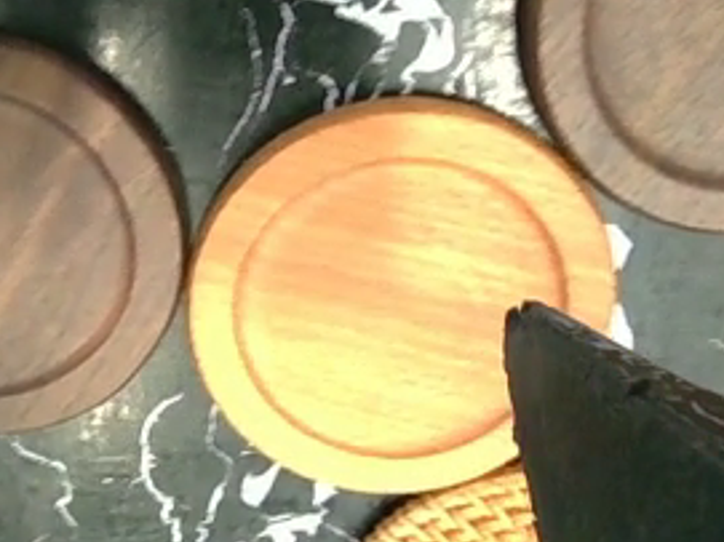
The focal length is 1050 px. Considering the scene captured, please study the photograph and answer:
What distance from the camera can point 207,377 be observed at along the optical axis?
22.4 centimetres

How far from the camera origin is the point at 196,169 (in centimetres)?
21.4

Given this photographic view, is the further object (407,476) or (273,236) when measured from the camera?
(407,476)

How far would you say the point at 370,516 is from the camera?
25.2 centimetres

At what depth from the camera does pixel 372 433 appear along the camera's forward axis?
235 millimetres

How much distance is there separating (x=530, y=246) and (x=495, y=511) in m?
0.065

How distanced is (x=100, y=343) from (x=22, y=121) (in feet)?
0.168

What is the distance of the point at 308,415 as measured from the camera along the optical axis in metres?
0.231

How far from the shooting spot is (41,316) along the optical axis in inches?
8.52

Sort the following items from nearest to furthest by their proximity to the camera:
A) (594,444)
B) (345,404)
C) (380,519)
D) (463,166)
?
(594,444) → (463,166) → (345,404) → (380,519)

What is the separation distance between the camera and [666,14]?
206mm

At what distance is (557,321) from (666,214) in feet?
0.308

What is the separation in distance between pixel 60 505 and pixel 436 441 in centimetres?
8.9

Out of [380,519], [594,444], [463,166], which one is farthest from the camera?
[380,519]

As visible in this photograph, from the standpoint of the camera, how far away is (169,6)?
20.0 cm

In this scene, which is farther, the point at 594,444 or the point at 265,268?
the point at 265,268

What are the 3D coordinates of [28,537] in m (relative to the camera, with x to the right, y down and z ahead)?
(-0.080, 0.064, 0.246)

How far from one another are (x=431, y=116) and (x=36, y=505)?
0.426 ft

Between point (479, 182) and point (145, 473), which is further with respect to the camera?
point (145, 473)

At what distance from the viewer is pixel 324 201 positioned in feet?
0.698

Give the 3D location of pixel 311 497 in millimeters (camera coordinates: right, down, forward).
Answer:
(-13, 53, 249)

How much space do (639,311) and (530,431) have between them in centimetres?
10.3

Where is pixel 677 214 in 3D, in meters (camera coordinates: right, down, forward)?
(0.063, -0.012, 0.221)
